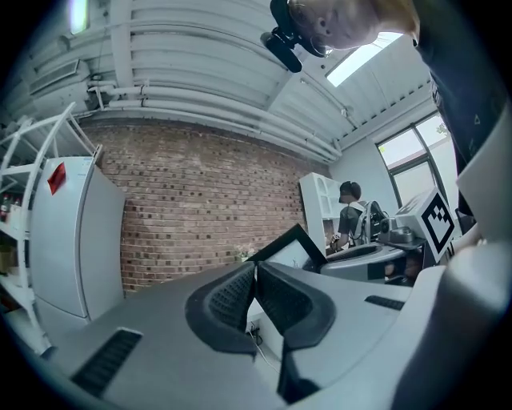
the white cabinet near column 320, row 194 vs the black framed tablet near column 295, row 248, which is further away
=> the white cabinet
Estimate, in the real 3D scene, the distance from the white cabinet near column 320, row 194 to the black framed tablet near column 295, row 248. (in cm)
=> approximately 173.0 cm
